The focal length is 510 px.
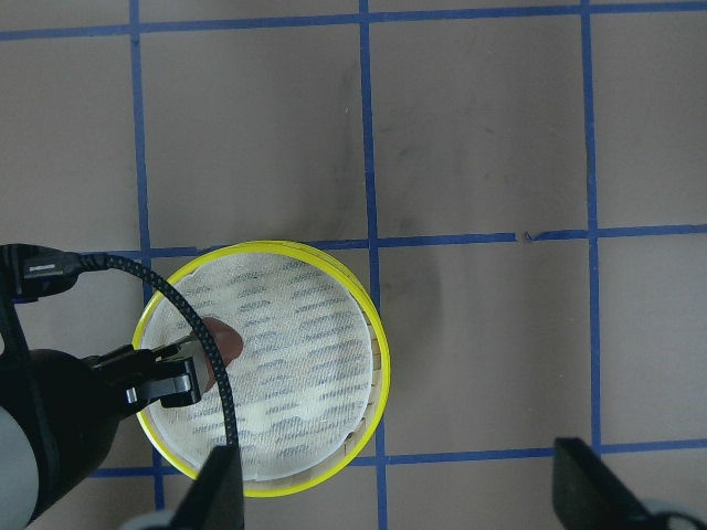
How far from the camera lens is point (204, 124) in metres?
0.543

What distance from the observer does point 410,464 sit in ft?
1.844

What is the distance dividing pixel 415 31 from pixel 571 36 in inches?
6.57

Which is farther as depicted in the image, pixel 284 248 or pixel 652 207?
pixel 652 207

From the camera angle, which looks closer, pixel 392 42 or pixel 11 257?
pixel 11 257

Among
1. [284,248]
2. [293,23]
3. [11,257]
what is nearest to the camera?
[11,257]

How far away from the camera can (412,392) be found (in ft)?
1.833

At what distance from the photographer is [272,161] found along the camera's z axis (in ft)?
1.789

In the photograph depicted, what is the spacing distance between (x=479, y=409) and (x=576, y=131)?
0.318 m

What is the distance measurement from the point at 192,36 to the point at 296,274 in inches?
11.26

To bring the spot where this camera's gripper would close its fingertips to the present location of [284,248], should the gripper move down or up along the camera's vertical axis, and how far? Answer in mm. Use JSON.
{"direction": "up", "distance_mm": 71}

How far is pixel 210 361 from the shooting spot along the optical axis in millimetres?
345

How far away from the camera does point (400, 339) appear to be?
556mm

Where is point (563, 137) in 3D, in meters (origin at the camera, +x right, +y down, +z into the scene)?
(0.219, -0.133, 0.548)

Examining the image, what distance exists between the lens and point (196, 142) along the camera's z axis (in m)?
0.543

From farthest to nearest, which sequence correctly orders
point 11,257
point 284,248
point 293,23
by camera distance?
point 293,23 > point 284,248 > point 11,257

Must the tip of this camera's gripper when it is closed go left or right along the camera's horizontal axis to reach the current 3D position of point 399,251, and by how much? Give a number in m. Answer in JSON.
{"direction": "right", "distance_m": 0.032}

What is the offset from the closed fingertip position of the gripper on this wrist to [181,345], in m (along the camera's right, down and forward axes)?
(-0.138, -0.001, 0.204)

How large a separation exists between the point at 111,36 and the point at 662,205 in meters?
0.617

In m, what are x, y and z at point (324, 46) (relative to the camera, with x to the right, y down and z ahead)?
(-0.038, -0.228, 0.541)

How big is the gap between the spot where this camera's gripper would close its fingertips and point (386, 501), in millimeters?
454

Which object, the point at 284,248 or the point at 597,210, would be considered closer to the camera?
the point at 284,248

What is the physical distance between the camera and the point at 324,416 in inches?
18.47

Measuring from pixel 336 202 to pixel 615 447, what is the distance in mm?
411

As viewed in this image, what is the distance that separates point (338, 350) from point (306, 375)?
0.038 meters

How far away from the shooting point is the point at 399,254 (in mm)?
552

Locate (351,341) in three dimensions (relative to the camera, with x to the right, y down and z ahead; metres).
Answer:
(-0.008, 0.073, 0.466)
